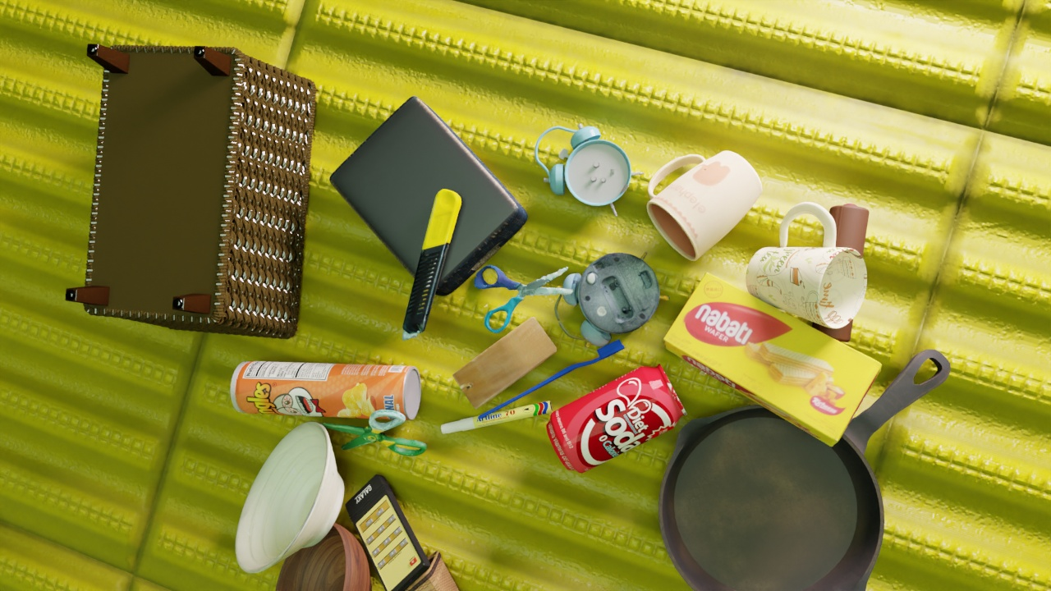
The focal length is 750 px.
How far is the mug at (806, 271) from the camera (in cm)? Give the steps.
Edges: (808, 201), (809, 321)
Physical span ≈ 12.4 cm
Apparent span = sqrt((809 - 808)^2 + (321 - 201)^2) = 120 px
Distance from the camera = focal length * physical span / apparent span = 750 * 12.4 / 120 = 77.5 cm
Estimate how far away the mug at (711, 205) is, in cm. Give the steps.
Edges: (658, 231), (744, 158)
Physical span ≈ 12.3 cm
Apparent span = sqrt((744 - 658)^2 + (231 - 158)^2) = 113 px
Distance from the camera = focal length * physical span / apparent span = 750 * 12.3 / 113 = 81.6 cm
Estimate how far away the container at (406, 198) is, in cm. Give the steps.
Edges: (369, 136), (486, 261)
Physical span ≈ 19.7 cm
Apparent span = sqrt((486 - 369)^2 + (261 - 136)^2) = 171 px
Distance from the camera = focal length * physical span / apparent span = 750 * 19.7 / 171 = 86.4 cm
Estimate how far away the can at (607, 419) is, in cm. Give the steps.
Edges: (553, 450), (674, 390)
Physical span ≈ 14.8 cm
Apparent span = sqrt((674 - 553)^2 + (450 - 390)^2) = 135 px
Distance from the camera = focal length * physical span / apparent span = 750 * 14.8 / 135 = 82.2 cm
